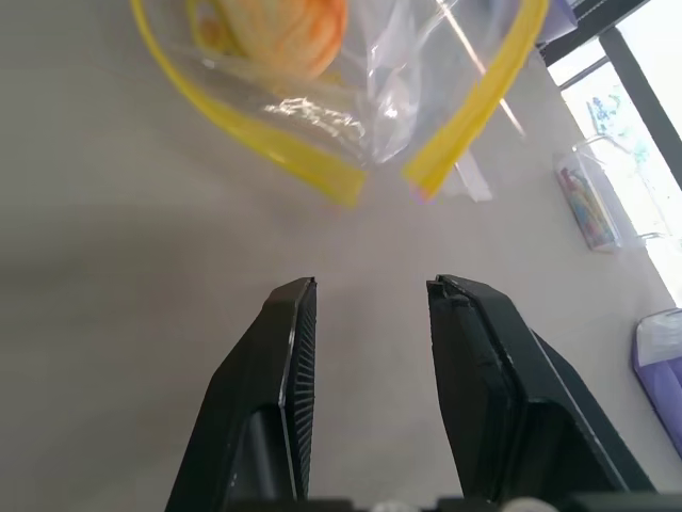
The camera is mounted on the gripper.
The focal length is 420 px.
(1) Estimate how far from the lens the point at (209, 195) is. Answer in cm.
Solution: 11.8
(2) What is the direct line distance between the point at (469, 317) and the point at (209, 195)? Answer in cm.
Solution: 7.9
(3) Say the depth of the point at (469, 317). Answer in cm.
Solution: 7.3
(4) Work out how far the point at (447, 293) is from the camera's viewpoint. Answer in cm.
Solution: 8.5
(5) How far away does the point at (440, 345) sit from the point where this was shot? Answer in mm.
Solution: 85
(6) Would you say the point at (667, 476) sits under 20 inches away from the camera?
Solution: yes
